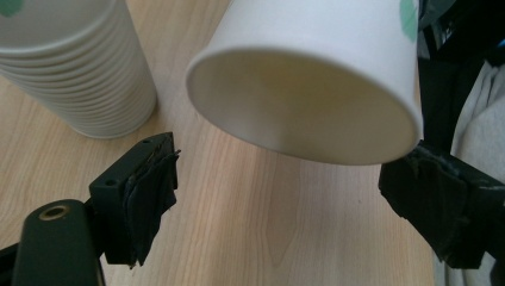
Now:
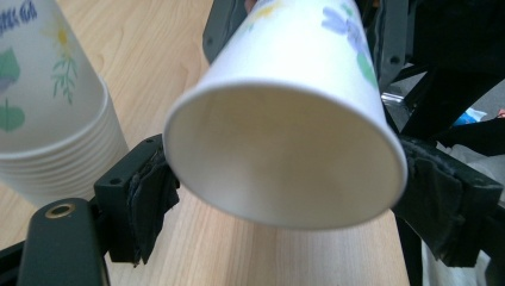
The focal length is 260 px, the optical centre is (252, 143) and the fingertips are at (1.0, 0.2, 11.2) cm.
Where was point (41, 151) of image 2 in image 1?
[47, 48]
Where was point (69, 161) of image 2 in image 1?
[80, 64]
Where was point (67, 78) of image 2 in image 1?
out of view
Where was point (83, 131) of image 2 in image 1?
[93, 27]
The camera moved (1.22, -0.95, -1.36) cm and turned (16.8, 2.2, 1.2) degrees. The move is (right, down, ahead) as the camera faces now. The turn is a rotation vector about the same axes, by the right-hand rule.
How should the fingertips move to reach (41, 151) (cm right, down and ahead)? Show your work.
Same point in image 1: (47, 48)
Lens distortion: small, but there's too little parallax to triangulate reliably
Depth ≈ 12.5 cm
Right of the camera ≈ -10.3 cm
Down from the camera ≈ 0.4 cm
Offset = (right, down, depth) − fingertips = (-10.3, 0.4, 12.5) − (1.0, 0.2, 11.2) = (-11.3, 0.2, 1.3) cm
Between the fingers? no
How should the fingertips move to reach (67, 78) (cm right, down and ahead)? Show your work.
Same point in image 1: out of view, so can't triangulate
Depth ≈ 11.7 cm
Right of the camera ≈ -8.5 cm
Down from the camera ≈ -3.0 cm
Offset = (right, down, depth) − fingertips = (-8.5, -3.0, 11.7) − (1.0, 0.2, 11.2) = (-9.5, -3.2, 0.5) cm
Between the fingers? no
